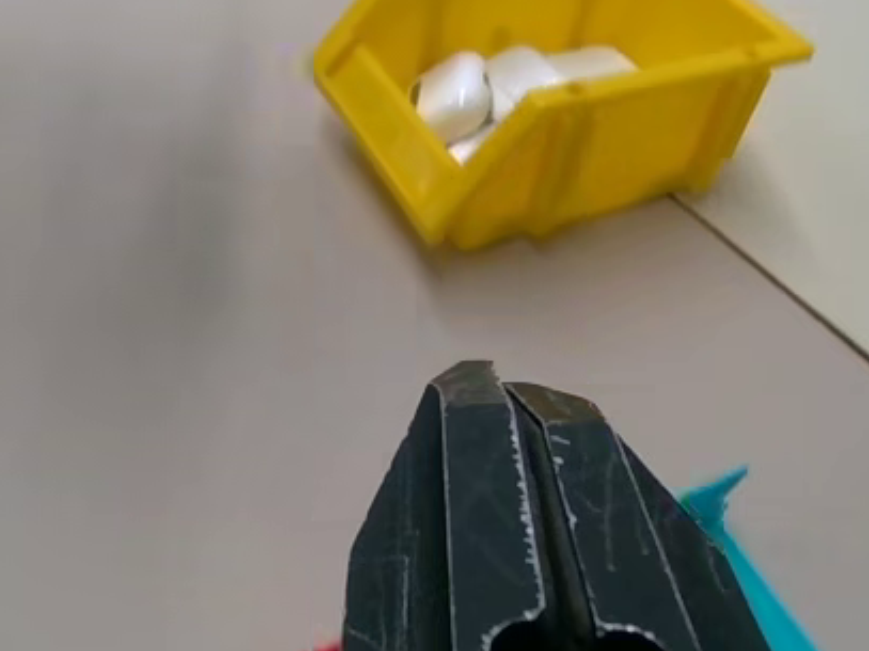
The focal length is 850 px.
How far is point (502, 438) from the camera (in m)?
0.072
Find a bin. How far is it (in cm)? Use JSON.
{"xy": [590, 148], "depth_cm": 31.3}
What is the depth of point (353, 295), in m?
0.311
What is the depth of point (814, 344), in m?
0.332
